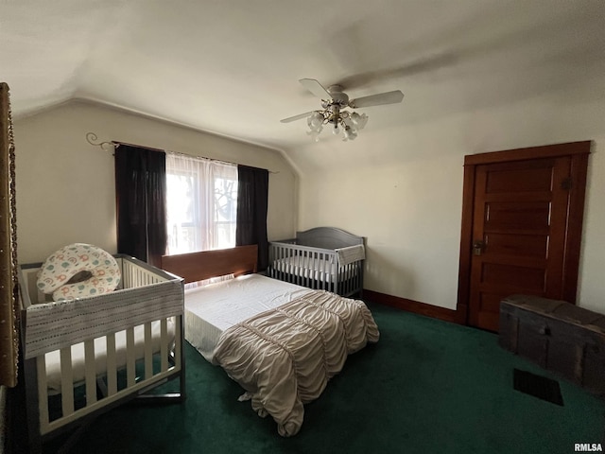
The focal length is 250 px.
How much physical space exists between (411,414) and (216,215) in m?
2.89

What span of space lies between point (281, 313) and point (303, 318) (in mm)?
203

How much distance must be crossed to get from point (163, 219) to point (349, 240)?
8.31ft

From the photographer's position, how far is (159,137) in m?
2.79

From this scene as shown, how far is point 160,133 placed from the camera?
110 inches

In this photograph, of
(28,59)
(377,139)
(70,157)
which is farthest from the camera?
(377,139)

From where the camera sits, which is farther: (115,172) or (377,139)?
(377,139)

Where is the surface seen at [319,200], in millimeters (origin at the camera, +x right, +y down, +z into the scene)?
(282, -459, 4215)

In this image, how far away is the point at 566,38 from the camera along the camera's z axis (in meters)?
1.45

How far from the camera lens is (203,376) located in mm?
1998

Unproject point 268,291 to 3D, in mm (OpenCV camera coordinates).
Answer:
(-380, 734, 2805)

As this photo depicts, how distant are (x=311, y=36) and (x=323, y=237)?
2.99 metres

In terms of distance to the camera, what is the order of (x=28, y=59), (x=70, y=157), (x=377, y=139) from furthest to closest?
1. (x=377, y=139)
2. (x=70, y=157)
3. (x=28, y=59)

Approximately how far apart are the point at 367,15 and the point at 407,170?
2262mm

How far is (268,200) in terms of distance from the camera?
407 centimetres

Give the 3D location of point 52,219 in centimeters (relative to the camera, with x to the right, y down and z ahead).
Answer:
(-222, -6, 220)

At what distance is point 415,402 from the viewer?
176cm

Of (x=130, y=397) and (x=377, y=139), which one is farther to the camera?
(x=377, y=139)

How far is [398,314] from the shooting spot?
323 cm

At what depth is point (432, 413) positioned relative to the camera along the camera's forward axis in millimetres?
1663

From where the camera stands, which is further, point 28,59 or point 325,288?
point 325,288

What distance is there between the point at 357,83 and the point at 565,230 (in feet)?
7.86

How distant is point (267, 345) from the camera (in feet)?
5.63
